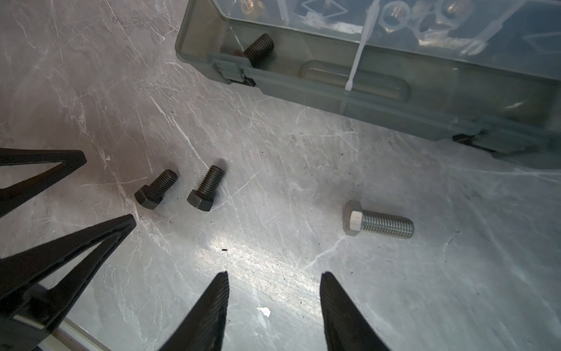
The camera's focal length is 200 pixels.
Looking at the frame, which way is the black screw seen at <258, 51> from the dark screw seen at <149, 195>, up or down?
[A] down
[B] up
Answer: B
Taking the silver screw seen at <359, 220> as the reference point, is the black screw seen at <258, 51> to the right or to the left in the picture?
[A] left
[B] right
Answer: A
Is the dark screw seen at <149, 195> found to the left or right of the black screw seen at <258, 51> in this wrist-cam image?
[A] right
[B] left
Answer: B
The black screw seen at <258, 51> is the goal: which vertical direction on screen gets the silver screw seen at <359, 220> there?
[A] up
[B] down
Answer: A
